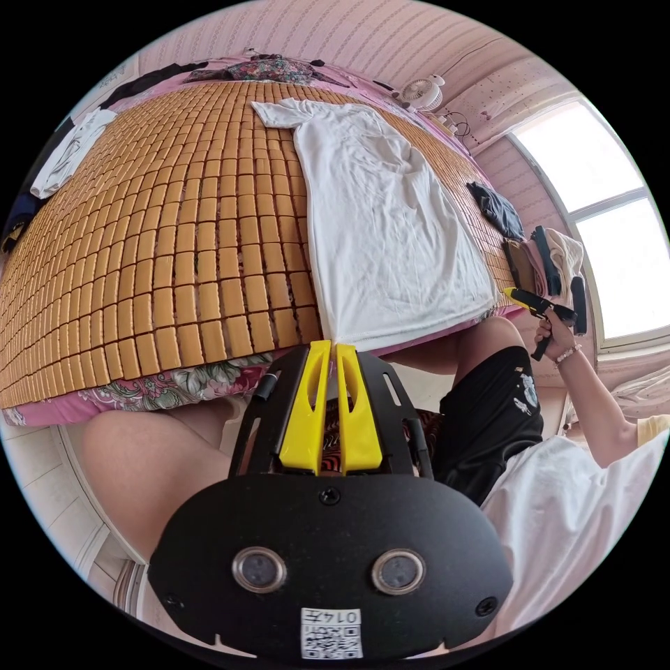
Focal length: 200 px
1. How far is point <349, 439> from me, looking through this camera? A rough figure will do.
I'd estimate 7 cm.
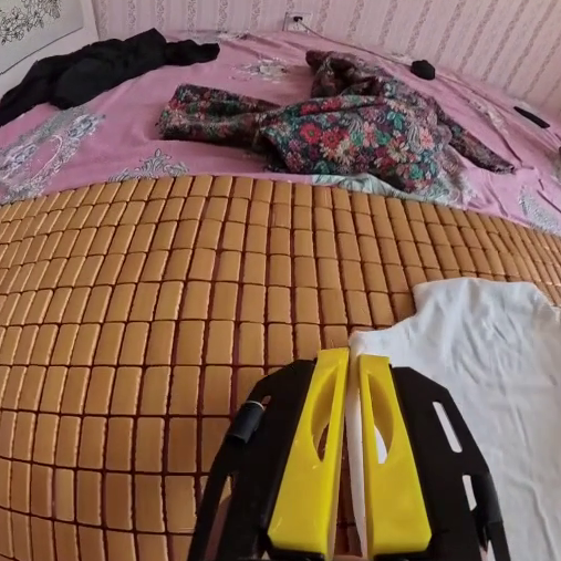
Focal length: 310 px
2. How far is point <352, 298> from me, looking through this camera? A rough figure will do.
I'd estimate 27 cm.
